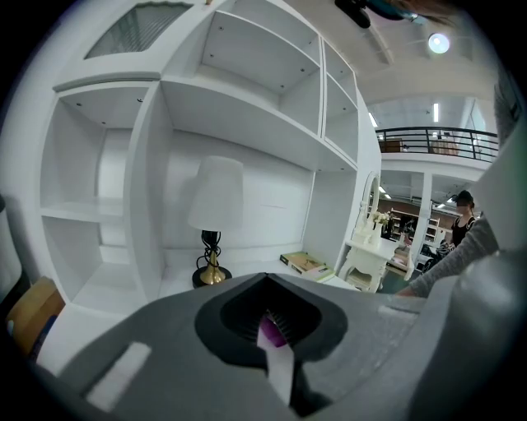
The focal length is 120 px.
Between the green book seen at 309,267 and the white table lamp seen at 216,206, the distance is 49 cm.
